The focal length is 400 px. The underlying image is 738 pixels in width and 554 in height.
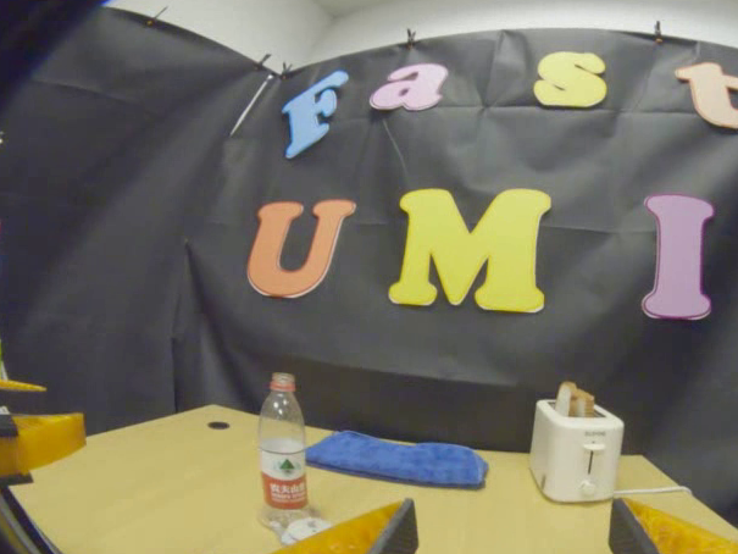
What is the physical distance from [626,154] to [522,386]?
2.200ft

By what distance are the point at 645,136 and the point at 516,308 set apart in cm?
59.2

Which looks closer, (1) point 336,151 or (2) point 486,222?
(2) point 486,222

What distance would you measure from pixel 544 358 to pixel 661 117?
2.494 feet

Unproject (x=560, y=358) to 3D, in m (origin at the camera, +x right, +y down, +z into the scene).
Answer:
(0.388, 0.188, 0.710)

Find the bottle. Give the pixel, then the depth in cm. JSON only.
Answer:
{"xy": [282, 469], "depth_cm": 42.4}

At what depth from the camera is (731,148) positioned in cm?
58.2

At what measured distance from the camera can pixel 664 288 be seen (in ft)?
2.001

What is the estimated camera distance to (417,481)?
59.9 cm

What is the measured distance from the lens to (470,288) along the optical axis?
0.843 m

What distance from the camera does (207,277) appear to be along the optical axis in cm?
117.7

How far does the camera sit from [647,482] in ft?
1.615

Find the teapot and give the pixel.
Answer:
[305, 530]

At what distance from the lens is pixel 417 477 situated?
0.602 m

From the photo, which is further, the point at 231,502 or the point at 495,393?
the point at 495,393

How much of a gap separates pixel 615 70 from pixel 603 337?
34.75 inches

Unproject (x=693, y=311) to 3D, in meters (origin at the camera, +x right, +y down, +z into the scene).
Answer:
(0.627, 0.060, 0.568)

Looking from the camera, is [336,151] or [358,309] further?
[336,151]

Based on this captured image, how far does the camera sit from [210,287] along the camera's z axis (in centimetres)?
116.3
